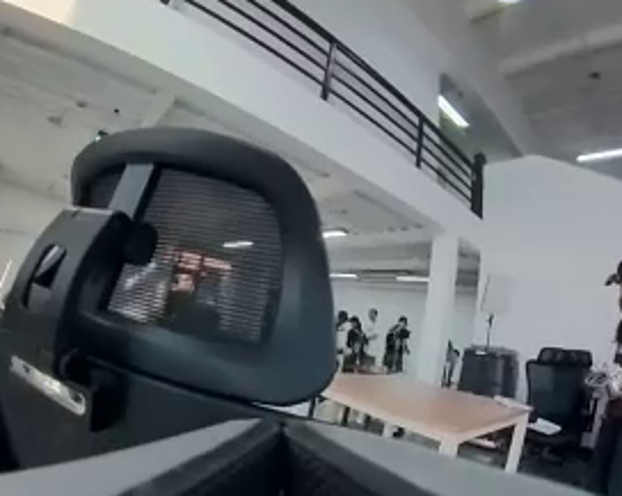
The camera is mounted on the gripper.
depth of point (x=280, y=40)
98 in
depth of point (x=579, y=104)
224 in
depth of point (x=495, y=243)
168 in
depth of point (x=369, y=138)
114 in
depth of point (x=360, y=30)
132 in
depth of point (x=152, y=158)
10 in
